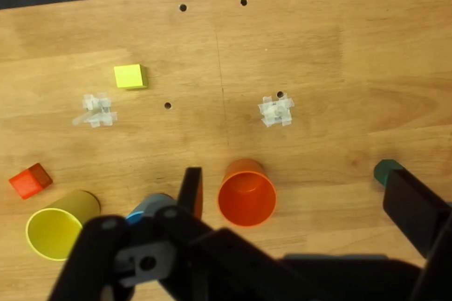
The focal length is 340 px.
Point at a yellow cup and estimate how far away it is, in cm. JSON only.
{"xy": [53, 233], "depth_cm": 49.3}
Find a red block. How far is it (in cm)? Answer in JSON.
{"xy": [27, 183], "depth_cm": 49.0}
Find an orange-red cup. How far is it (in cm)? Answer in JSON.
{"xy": [247, 203], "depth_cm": 49.4}
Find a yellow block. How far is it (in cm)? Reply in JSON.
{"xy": [128, 76], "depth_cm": 45.1}
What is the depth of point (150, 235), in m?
0.112
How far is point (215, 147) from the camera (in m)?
0.503
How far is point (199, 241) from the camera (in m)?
0.094
